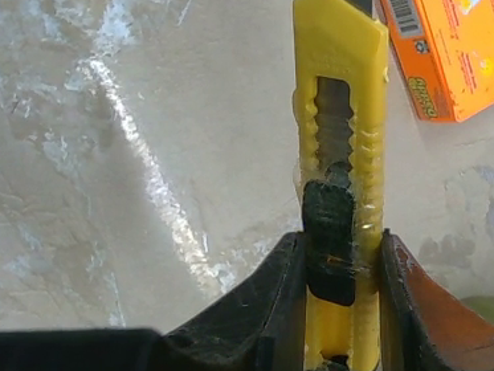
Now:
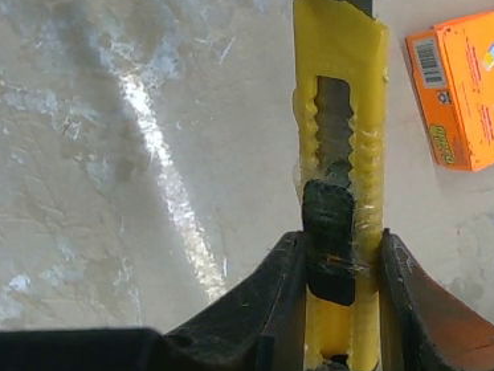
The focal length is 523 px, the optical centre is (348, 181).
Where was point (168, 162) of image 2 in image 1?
[134, 135]
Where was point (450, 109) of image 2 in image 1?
[429, 58]
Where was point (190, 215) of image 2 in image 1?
[162, 190]
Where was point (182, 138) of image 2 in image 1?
[145, 108]
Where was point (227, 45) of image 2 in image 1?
[185, 4]
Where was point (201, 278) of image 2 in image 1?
[181, 256]
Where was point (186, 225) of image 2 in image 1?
[159, 202]
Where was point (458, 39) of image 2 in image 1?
out of view
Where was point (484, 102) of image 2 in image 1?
[463, 49]
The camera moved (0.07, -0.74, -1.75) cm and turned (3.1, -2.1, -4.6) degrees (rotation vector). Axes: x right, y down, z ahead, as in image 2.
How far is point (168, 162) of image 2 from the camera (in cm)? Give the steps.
In image 1: (134, 135)
Lens distortion: small
Corrected for the turn = (134, 135) rotated by (-3.1, 2.1, 4.6) degrees = (160, 148)
Disparity in y = 148 - 162 = -14 px
Pixels from centre = 148 - 181 = -33 px
Depth = (focal length * move down - pixels from centre * move ahead) / disparity = (523 * (-0.74) - (-33) * (-1.75)) / (-14) = (-387.02 - 57.75) / (-14) = -444.77 / (-14) = 31.8 cm
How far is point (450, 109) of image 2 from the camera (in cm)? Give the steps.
In image 1: (429, 58)
Lens distortion: small
Corrected for the turn = (429, 58) rotated by (-3.1, 2.1, 4.6) degrees = (456, 94)
Disparity in y = 94 - 109 = -15 px
Pixels from centre = 94 - 181 = -87 px
Depth = (focal length * move down - pixels from centre * move ahead) / disparity = (523 * (-0.74) - (-87) * (-1.75)) / (-15) = (-387.02 - 152.25) / (-15) = -539.27 / (-15) = 36.0 cm
